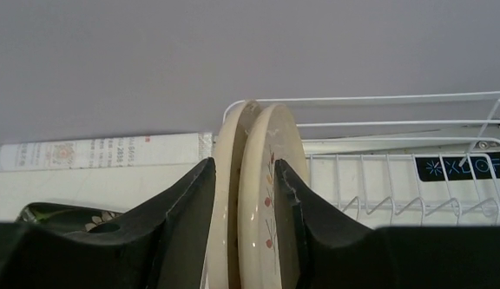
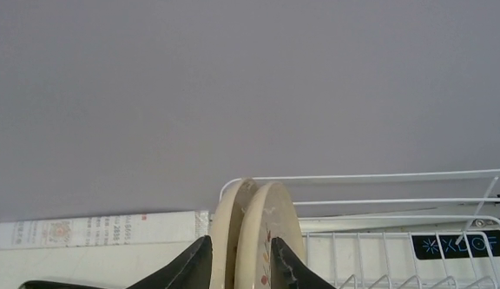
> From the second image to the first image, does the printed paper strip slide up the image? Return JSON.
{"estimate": "yes"}
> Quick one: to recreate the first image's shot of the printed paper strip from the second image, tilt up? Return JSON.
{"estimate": "no"}
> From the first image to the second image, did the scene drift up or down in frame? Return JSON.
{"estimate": "down"}
